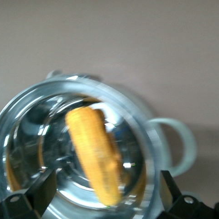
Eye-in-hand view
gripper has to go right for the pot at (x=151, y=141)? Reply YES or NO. YES
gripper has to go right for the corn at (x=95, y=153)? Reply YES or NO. NO
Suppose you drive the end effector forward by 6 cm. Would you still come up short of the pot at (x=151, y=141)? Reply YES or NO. NO
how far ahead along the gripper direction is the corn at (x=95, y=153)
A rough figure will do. About 8 cm.
